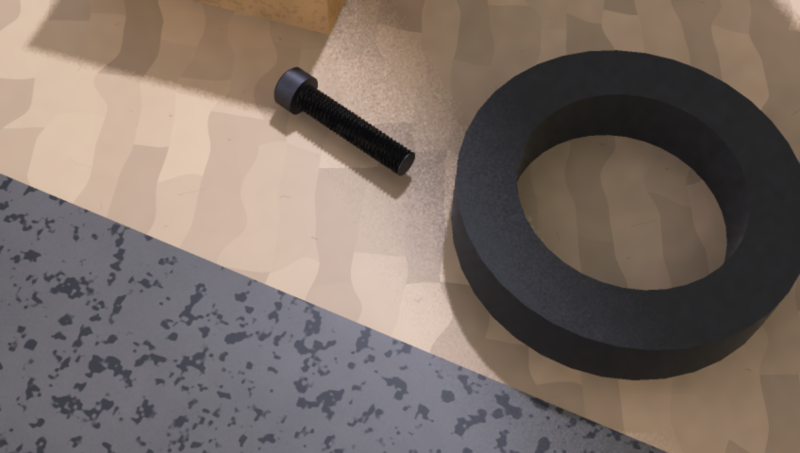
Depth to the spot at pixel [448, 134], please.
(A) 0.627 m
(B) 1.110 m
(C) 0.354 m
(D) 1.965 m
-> C
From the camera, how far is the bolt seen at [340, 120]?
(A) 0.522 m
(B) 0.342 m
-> B
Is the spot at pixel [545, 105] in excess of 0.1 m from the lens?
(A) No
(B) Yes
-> B
